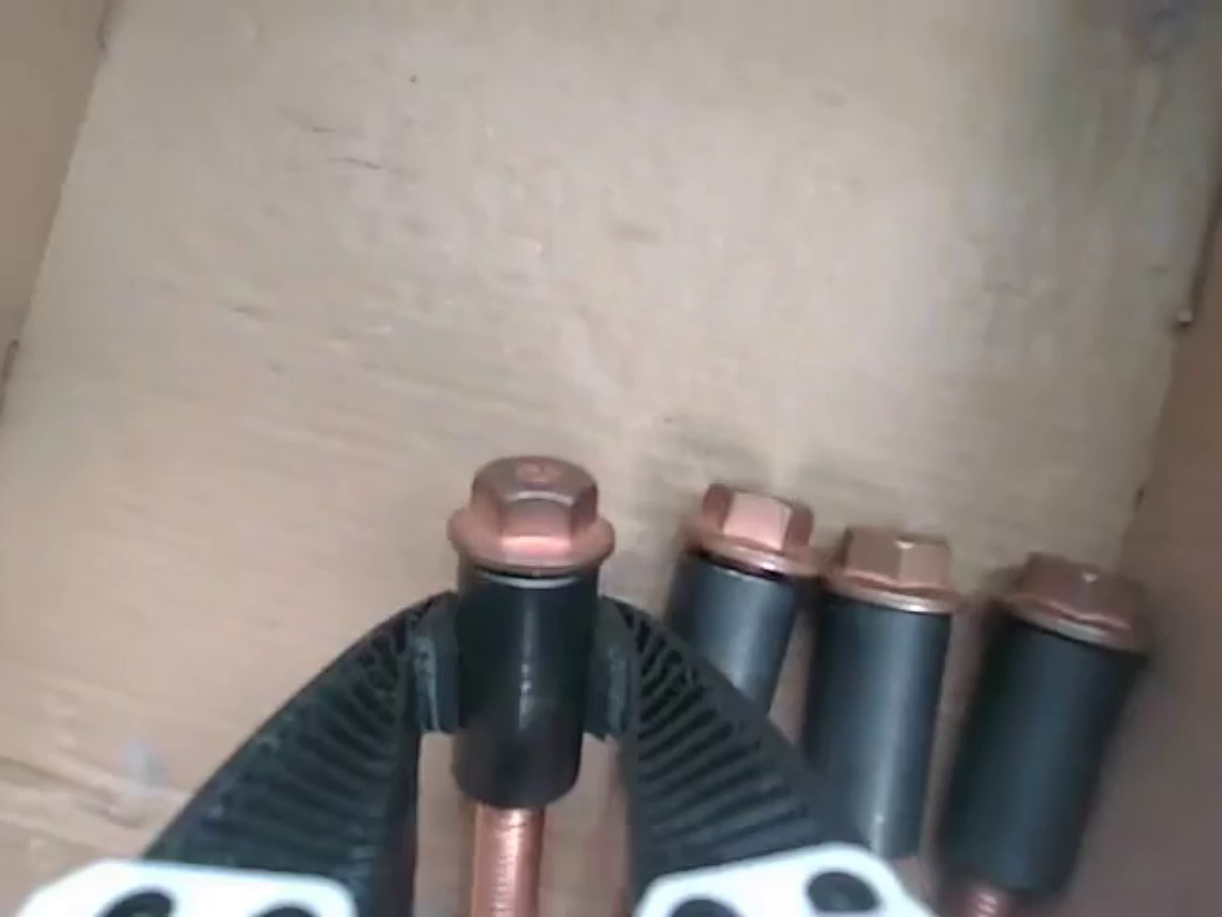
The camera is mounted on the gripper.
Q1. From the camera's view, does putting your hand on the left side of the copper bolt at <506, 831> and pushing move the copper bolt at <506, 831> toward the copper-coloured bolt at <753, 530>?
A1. Yes

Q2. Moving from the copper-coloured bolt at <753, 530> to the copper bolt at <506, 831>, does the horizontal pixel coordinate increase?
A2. No

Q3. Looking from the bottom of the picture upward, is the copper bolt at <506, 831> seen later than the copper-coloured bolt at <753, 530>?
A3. No

